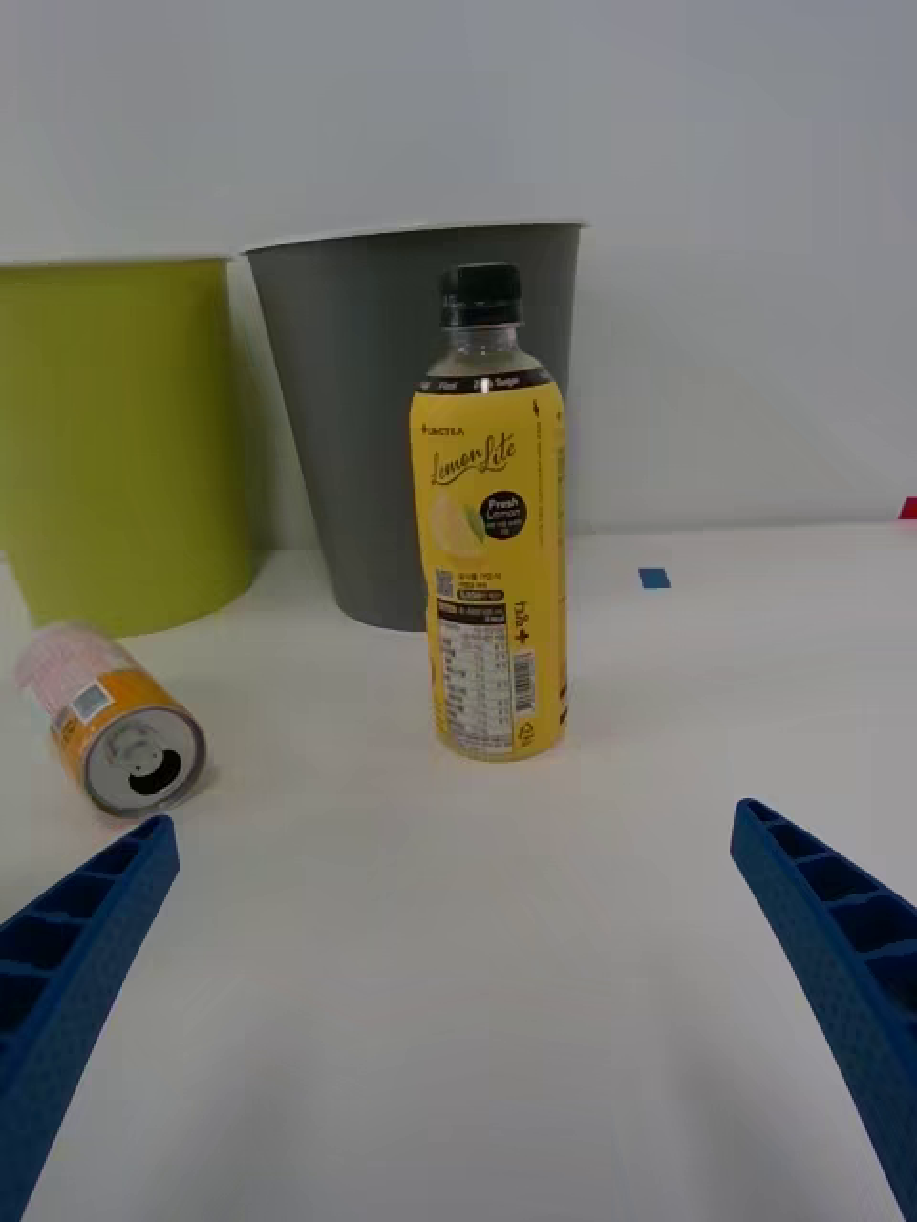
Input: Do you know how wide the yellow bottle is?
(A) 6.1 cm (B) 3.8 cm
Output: A
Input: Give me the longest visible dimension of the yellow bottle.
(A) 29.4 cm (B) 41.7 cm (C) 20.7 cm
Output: C
